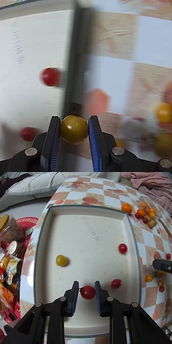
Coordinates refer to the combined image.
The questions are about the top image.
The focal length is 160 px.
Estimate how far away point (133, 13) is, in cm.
18.3
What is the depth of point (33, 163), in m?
0.070
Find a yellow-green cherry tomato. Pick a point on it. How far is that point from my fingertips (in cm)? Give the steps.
Where the fingertips would meet: pixel (74, 125), depth ≈ 12.9 cm
Yellow-green cherry tomato: pixel (74, 128), depth ≈ 10.5 cm
Forward = object depth - fingertip depth = 10.5 - 12.9 = -2.4 cm
Right of the fingertips ≈ 0.0 cm
Down from the fingertips ≈ -0.4 cm
Total distance = √(forward² + right² + down²) = √((-2.4)² + 0.0² + (-0.4)²) = 2.4 cm
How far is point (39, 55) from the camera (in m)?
0.216
